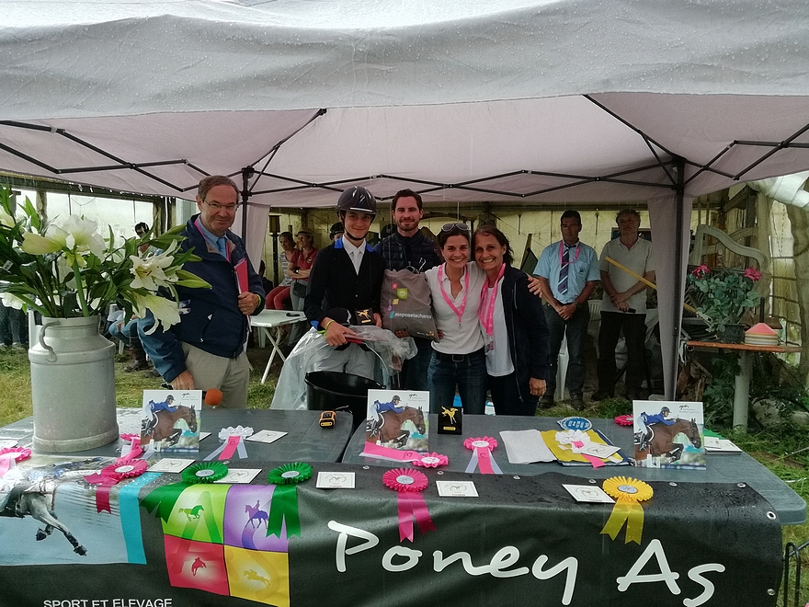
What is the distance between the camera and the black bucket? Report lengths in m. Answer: Roughly 2.7 m.
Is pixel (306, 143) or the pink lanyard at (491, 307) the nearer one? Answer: The pink lanyard at (491, 307).
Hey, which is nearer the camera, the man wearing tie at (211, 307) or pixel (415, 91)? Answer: Pixel (415, 91).
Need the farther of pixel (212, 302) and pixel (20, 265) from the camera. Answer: Pixel (212, 302).
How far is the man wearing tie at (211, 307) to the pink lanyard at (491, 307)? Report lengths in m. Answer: Roughly 1.3 m.
